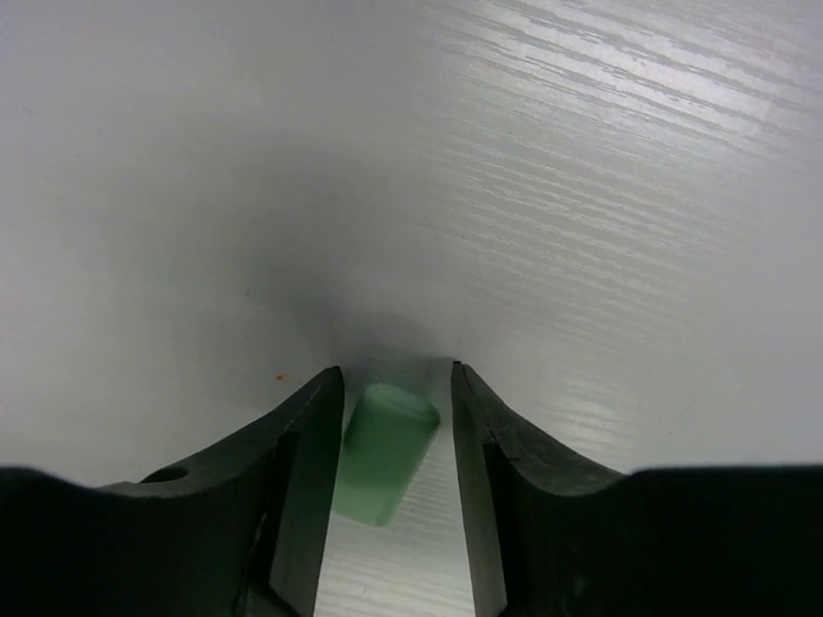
(1) What is the distance that the fingertips are from the green marker, in mm? Answer in JSON.
Solution: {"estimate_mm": 15}
